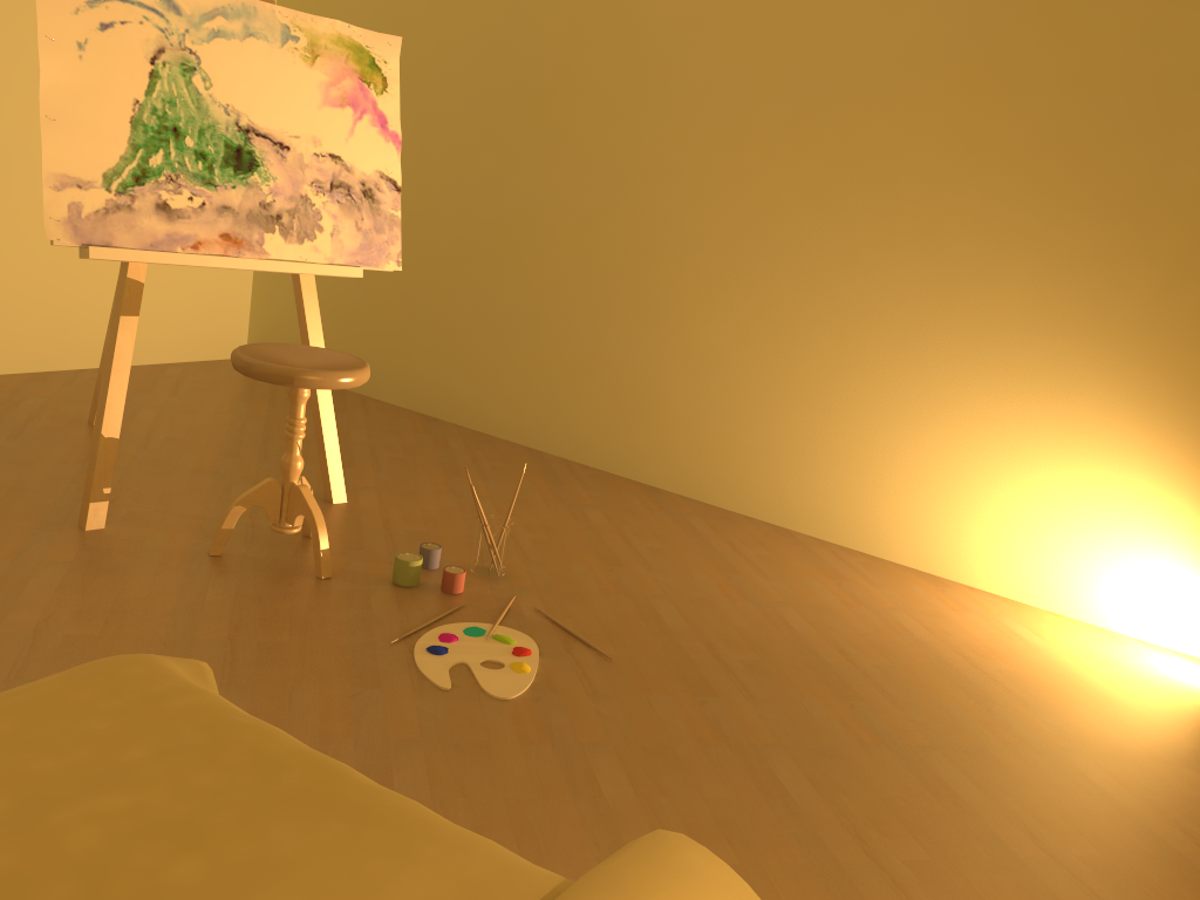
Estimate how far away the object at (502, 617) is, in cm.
265.1
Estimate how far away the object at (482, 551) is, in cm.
292.0
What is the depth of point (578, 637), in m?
2.63
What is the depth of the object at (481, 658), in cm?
242.0
